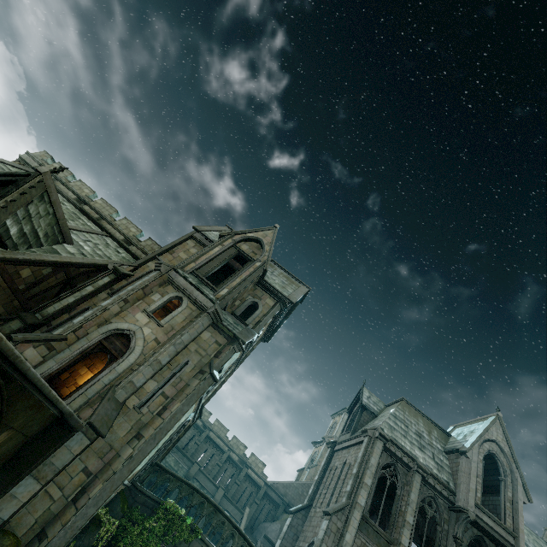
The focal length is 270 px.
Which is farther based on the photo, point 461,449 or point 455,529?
point 461,449

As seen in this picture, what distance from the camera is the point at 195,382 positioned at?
526 inches

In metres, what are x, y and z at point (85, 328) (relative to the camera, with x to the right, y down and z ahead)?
(-9.00, 2.63, 13.05)

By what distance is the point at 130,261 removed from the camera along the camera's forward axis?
66.7ft

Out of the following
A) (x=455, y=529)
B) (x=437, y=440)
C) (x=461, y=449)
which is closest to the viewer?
(x=455, y=529)

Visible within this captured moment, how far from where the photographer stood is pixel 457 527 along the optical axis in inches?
726

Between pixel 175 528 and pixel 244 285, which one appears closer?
pixel 175 528

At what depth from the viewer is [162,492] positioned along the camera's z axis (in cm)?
2884

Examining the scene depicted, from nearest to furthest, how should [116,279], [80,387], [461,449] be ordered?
[80,387] < [116,279] < [461,449]

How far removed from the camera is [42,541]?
8875 mm

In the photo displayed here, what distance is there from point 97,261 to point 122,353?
6908 millimetres

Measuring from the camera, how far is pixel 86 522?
9461mm

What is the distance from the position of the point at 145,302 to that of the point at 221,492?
80.4ft

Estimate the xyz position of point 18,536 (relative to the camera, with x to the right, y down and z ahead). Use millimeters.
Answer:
(-8432, 8686, 9039)

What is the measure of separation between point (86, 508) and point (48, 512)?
1.40 m

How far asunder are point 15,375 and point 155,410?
7.42 metres

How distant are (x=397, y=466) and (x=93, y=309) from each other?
23.1 meters

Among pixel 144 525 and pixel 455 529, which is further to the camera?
pixel 455 529

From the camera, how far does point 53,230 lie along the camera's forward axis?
600 inches

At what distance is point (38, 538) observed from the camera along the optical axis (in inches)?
354

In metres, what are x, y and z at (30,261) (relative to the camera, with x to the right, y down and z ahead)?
(-11.74, -0.56, 13.20)

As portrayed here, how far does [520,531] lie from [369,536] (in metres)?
11.1

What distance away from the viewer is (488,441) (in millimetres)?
22625
